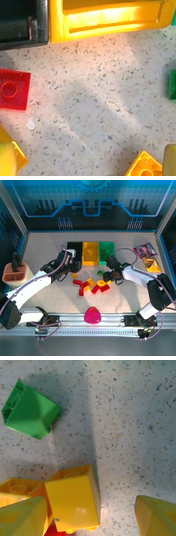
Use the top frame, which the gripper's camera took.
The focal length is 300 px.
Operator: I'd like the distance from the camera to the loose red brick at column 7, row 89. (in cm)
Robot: It's about 24.3 centimeters away.
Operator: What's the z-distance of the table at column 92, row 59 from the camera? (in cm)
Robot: The table at column 92, row 59 sits about 29.1 centimeters away.
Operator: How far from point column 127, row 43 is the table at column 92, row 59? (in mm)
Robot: Straight line: 42 millimeters.
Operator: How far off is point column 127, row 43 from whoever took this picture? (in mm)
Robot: 303 millimeters.
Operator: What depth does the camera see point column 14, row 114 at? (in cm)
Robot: The depth is 26.2 centimeters.
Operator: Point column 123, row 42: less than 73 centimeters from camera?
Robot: yes
